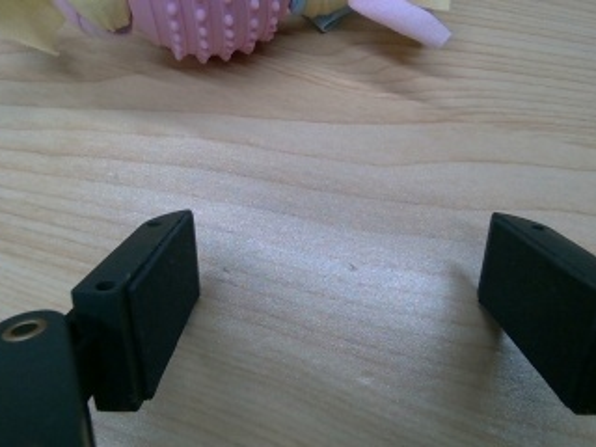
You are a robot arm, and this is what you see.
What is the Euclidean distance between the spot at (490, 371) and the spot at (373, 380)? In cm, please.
~2.7 cm
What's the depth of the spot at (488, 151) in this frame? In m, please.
~0.122 m
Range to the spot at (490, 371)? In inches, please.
~3.6 in
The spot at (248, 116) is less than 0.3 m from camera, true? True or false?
true
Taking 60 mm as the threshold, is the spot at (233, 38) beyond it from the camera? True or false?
true
